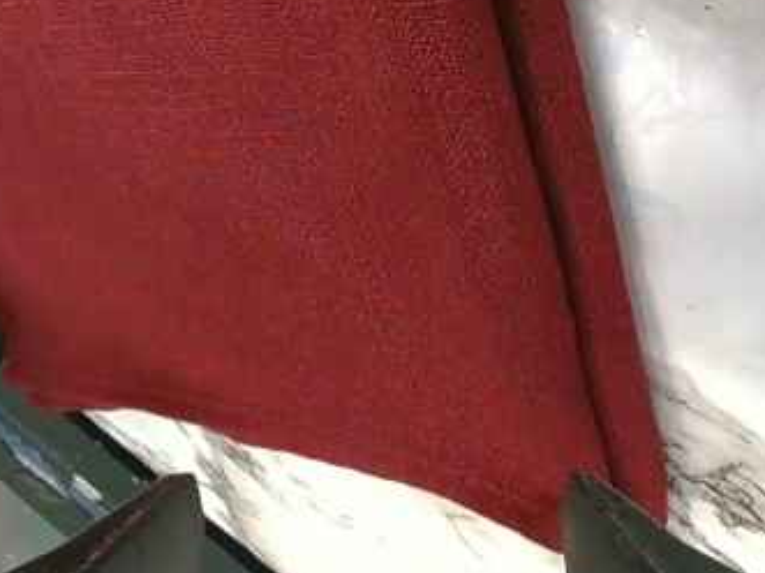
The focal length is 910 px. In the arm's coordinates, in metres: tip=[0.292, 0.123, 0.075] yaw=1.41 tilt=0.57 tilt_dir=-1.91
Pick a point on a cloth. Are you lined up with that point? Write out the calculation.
Cloth: at (216, 91)
Where the gripper would land: (522, 316)
Error right in the image ≈ -0.076 m
Error up in the image ≈ 0.027 m
Image right, in the arm's axes = (cos(yaw), sin(yaw)) = (cos(1.41), sin(1.41)) = (0.160, 0.987)
Image up, in the arm's axes = (-sin(yaw), cos(yaw)) = (-0.987, 0.160)
Move = error right × image right + error up × image up = -0.076 × (0.160, 0.987) + 0.027 × (-0.987, 0.160) = (-0.039, -0.071) m
New position = tip + move = (0.292, 0.123) + (-0.039, -0.071) = (0.253, 0.052) m
Length of the move = √((-0.039)² + (-0.071)²) = 0.081 m
Lined up (within 0.02 m)? 0.081 ≥ 0.02, so no
